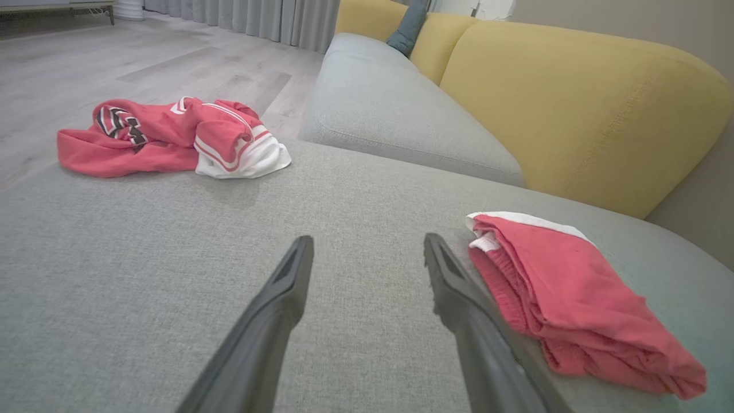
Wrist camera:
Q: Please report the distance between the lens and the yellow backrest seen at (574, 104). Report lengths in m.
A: 0.649 metres.
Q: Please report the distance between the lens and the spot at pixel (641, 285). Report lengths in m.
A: 0.316 metres.
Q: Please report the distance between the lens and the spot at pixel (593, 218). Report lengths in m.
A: 0.453 metres.
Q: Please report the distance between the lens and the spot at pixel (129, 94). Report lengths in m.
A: 1.229 metres.
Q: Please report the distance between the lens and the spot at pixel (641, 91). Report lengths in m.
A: 0.532 metres.
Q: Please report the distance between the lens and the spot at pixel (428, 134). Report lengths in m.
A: 0.660 metres.
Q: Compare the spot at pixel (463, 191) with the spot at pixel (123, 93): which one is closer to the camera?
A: The spot at pixel (463, 191).
